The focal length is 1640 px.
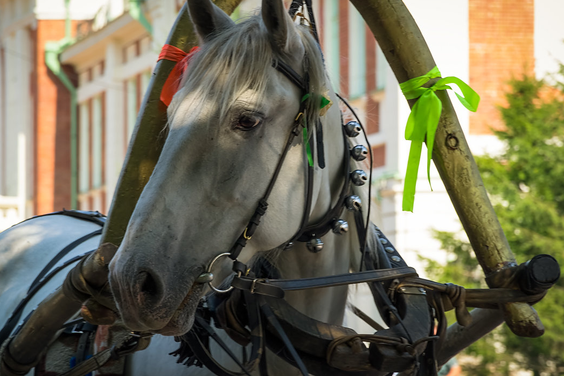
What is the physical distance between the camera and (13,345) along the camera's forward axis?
5694 mm

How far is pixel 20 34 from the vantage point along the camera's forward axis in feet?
136

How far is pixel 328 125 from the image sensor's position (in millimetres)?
4901

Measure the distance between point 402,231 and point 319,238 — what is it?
15.6m

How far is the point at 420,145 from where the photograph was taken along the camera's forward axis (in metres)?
5.20

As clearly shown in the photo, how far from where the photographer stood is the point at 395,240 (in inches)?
813

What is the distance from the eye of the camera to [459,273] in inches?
695

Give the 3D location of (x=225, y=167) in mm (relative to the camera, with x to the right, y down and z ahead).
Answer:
(-146, -54, 4278)

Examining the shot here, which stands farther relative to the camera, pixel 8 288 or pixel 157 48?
pixel 157 48

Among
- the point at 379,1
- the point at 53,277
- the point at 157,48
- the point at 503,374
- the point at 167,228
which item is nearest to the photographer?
the point at 167,228

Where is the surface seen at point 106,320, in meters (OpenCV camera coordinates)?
(-0.52, 0.39, 4.82)

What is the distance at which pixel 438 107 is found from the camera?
16.8 feet

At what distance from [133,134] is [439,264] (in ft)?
43.4

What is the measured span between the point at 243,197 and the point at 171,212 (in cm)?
22

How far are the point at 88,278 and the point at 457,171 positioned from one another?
1.31m

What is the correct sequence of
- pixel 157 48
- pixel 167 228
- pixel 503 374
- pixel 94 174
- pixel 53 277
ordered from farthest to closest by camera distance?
pixel 94 174
pixel 157 48
pixel 503 374
pixel 53 277
pixel 167 228

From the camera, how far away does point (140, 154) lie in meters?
5.09

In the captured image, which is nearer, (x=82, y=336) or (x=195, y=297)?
(x=195, y=297)

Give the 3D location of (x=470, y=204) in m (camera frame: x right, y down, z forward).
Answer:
(0.61, 0.05, 5.33)

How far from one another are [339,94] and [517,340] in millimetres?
12231

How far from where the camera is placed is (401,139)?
68.8 ft

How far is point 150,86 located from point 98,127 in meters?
33.1

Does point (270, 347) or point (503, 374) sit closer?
point (270, 347)
